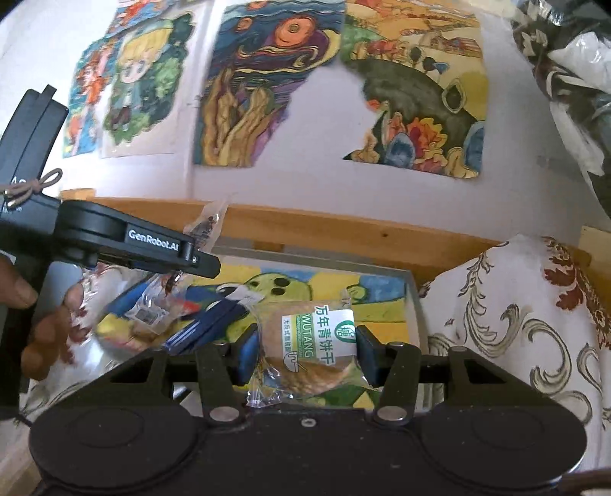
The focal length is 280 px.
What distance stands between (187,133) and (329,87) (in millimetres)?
292

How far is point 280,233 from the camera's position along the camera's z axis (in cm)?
44.4

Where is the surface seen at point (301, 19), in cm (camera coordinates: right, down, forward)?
(-1.3, -46.0, 39.4)

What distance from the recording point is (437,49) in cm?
36.2

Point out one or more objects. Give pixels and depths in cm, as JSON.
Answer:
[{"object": "biscuit", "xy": [313, 347], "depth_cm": 12.2}, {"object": "tray", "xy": [414, 301], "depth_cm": 34.6}, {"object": "colourful drawing", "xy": [302, 290], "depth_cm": 40.7}, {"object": "dark snack", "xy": [204, 225], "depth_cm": 24.4}]

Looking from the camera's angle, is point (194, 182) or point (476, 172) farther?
point (194, 182)

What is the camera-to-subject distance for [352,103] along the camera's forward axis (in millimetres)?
428

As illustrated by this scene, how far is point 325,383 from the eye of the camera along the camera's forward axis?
4.61 inches

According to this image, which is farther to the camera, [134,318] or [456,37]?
[456,37]

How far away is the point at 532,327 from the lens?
19.2cm

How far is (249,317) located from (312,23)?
0.524m

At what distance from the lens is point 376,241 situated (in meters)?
0.414

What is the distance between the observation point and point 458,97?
0.382m

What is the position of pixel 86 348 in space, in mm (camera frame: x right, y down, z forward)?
(-278, 107, 264)

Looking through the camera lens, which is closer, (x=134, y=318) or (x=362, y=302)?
(x=134, y=318)

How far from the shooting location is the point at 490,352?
8.93 inches

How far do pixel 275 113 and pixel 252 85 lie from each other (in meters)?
0.077

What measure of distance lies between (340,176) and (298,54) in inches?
9.79
